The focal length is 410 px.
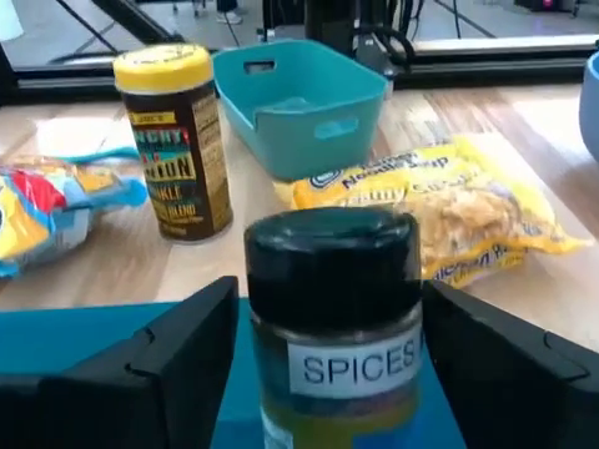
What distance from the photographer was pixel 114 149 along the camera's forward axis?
0.331 m

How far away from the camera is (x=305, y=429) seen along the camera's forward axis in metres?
0.086

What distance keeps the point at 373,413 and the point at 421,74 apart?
41.7 centimetres

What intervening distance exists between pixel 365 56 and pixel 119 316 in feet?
1.276

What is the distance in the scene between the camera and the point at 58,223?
21.2 centimetres

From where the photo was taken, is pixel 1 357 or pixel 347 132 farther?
pixel 347 132

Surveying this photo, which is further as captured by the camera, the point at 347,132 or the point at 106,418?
the point at 347,132

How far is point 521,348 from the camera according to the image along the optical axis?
67 millimetres

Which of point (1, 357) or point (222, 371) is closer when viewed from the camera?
point (222, 371)

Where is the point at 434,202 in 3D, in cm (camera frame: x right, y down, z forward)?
(7.0, -1.1, 21.1)

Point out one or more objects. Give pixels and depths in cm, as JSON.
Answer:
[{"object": "spice jar", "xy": [330, 311], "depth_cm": 7.9}]

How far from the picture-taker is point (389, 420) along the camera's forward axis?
8.5 cm

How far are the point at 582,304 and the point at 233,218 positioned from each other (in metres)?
0.205

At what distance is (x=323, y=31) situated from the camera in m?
0.403

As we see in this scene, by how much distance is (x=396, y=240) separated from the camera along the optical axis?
0.264 ft

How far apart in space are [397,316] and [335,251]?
2.0 centimetres

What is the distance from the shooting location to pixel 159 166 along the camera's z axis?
22.1cm

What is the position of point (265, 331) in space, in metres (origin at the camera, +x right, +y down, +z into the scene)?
(-0.007, 0.023, 0.086)
